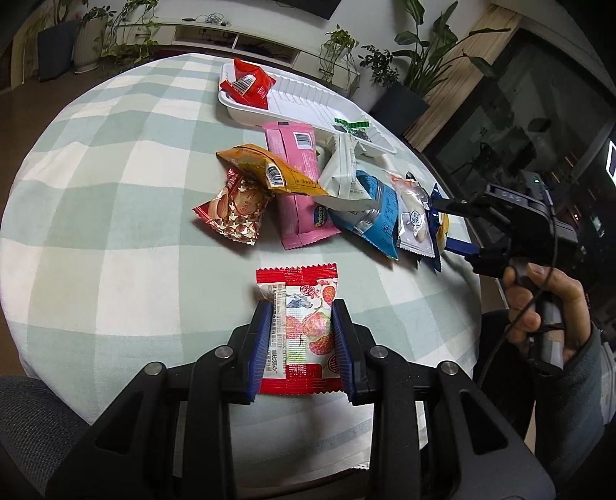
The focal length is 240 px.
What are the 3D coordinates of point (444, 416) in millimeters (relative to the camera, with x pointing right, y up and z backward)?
(42, -49, -46)

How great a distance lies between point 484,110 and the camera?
79.26 inches

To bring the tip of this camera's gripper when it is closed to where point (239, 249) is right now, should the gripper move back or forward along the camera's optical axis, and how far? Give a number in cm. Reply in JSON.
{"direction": "forward", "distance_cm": 4.5}

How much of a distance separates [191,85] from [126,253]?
1.080 feet

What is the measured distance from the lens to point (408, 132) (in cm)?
252.6

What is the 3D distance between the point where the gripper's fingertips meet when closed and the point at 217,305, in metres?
0.056

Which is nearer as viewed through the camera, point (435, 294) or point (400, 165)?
point (435, 294)

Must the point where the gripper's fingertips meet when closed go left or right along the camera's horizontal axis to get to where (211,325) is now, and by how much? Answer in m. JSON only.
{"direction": "left", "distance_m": 0.056}

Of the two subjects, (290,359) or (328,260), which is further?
(328,260)

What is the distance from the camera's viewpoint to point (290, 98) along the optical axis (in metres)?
0.419

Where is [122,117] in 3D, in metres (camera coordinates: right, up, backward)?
(-0.216, 0.157, -0.194)

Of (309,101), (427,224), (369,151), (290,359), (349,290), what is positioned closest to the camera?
(290,359)

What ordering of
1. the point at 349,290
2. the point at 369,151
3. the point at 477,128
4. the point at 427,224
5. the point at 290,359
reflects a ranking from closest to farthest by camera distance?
1. the point at 290,359
2. the point at 349,290
3. the point at 427,224
4. the point at 369,151
5. the point at 477,128

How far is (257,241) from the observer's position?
0.187m

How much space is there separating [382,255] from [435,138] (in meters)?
3.134

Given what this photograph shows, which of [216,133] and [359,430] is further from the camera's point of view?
[216,133]

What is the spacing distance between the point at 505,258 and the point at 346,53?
91.75 inches

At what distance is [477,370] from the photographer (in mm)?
198

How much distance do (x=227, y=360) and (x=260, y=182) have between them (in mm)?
148

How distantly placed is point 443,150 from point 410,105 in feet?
3.665

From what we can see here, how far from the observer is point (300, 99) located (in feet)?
1.414

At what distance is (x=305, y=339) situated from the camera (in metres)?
0.110

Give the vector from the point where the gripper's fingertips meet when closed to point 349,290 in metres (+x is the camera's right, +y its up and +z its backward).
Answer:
(0.042, -0.002, -0.070)

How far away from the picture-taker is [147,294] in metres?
0.127

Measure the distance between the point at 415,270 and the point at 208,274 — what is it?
0.226 meters

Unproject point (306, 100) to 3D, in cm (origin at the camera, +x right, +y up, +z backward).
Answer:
(1.1, 31.9, -44.6)

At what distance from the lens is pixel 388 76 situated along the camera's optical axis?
5.865ft
